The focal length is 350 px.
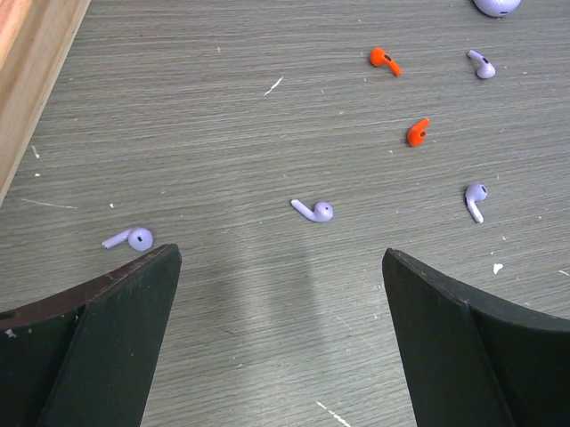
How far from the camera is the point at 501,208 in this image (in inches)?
11.91

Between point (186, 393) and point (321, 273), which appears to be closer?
point (186, 393)

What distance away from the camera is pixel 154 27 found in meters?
0.288

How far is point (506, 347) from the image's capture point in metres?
0.067

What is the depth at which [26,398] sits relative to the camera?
64mm

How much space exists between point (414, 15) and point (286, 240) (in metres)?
0.259

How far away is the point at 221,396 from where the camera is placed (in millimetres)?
231

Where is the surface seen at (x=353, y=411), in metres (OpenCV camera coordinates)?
(0.048, 0.138, 0.243)

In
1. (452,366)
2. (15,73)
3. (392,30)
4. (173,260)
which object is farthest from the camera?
(392,30)

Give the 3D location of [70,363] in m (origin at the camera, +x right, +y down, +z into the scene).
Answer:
(-0.046, 0.032, 0.074)

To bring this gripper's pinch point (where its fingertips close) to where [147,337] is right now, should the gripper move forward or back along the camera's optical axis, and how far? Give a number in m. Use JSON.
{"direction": "back", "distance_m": 0.035}

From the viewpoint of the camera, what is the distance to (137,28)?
11.20 inches

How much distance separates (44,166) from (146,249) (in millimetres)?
95

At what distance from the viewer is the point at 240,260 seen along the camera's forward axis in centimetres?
25.5

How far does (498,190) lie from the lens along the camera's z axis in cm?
30.6

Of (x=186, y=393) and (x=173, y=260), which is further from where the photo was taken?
(x=186, y=393)

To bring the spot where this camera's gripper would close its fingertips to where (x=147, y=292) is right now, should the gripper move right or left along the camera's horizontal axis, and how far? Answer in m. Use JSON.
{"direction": "left", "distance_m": 0.043}

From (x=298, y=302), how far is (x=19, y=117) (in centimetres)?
23.1

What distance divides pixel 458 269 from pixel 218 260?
0.191 meters

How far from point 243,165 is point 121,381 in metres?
0.195

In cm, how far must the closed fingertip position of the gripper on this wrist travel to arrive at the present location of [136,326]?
6.3

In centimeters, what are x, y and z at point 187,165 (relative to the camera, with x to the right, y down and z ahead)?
(-7.4, -3.7, 26.4)

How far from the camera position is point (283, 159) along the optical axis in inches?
10.97

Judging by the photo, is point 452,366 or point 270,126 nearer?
point 452,366

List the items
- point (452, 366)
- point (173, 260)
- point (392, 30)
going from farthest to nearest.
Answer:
point (392, 30) > point (173, 260) > point (452, 366)

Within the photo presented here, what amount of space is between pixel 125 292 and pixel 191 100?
214 mm

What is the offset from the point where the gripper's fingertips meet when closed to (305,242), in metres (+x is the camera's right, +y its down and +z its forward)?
(0.017, 0.004, 0.116)
